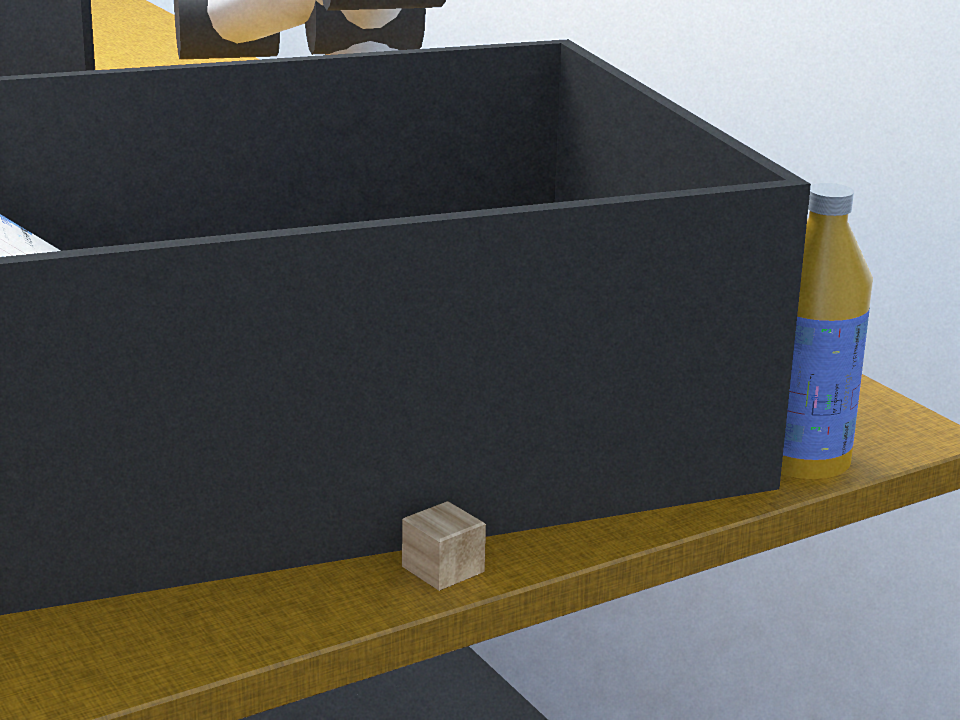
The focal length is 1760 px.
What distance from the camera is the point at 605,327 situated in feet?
3.635

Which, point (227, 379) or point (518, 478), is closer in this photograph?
point (227, 379)

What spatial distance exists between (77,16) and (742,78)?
66.9cm

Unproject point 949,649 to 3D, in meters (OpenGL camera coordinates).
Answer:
(0.450, -0.278, -1.685)

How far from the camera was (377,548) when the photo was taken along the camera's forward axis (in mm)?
1113

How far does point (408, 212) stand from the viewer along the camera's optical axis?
1.460 meters

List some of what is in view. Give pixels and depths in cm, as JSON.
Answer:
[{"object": "bottle", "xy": [827, 340], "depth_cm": 118.1}]

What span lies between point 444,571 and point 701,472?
0.208m

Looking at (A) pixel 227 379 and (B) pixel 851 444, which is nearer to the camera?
(A) pixel 227 379

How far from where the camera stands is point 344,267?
3.377 feet

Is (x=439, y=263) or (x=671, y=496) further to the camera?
(x=671, y=496)

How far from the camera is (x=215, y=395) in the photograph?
40.66 inches

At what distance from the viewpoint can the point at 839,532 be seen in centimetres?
179.1

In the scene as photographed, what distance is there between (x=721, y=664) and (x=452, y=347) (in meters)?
1.049

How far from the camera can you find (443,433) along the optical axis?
109.7cm

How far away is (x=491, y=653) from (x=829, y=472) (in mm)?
1340

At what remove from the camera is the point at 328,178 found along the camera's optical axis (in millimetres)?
1424

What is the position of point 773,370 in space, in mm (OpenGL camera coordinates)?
(195, -7, -1167)
